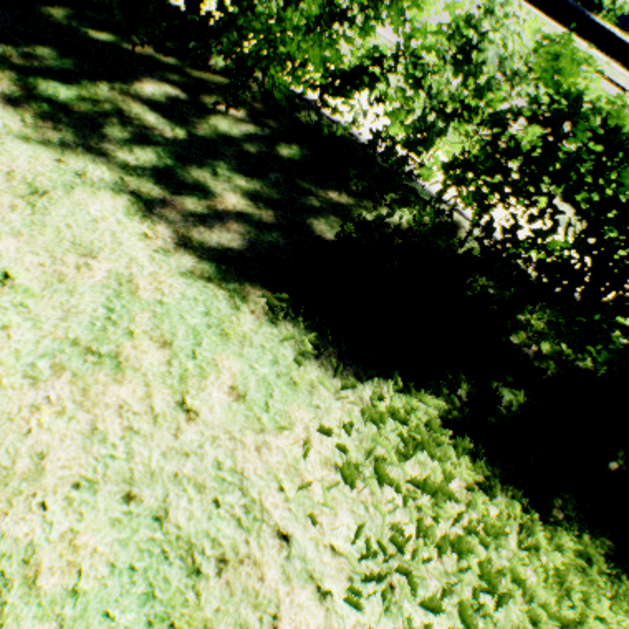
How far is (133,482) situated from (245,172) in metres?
2.40

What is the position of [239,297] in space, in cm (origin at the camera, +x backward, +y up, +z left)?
(-325, 12, 43)

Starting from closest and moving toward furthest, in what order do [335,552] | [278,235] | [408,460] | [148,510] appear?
[148,510] < [335,552] < [408,460] < [278,235]

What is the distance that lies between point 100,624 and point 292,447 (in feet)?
3.31

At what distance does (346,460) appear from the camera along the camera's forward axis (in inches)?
110

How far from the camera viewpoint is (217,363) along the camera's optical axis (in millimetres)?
2918

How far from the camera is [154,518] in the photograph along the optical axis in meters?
2.37

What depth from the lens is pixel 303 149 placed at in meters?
4.56

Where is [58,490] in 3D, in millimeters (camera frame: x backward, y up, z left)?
(-2306, -661, 969)

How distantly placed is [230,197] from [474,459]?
2.36 m

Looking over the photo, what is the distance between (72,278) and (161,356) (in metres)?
0.62

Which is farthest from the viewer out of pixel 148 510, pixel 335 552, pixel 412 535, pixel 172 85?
pixel 172 85

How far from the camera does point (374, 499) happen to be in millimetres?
2779

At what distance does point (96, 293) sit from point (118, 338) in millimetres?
293

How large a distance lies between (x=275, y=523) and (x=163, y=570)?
484 mm

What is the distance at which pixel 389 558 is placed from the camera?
8.38 feet

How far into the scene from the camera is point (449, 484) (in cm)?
300

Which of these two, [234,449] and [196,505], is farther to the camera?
[234,449]

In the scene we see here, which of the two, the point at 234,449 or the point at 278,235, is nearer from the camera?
the point at 234,449

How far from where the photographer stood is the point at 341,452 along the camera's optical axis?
113 inches

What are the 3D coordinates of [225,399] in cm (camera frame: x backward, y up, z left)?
(-281, -41, 42)

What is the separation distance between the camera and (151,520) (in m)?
2.36

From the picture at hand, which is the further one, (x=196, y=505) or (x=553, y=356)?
(x=553, y=356)
